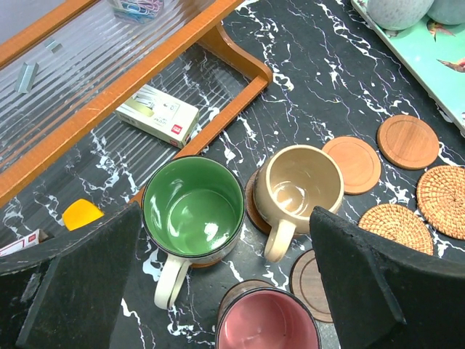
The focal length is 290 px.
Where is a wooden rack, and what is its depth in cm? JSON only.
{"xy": [204, 30], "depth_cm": 30.6}
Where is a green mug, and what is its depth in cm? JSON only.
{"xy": [194, 198], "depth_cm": 37.4}
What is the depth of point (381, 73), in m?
0.474
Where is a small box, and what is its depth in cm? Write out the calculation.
Position in the image: (152, 110)
Endpoints: (148, 132), (167, 94)
Apparent span = sqrt((167 - 148)**2 + (132 - 94)**2) = 42 px
True span ~ 6.0 cm
Depth = focal length * true span / apparent span = 290 * 6.0 / 42 = 41.4 cm
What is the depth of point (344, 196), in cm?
40.2
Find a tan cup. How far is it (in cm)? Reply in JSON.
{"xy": [299, 179], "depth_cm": 38.4}
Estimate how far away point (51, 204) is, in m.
0.395
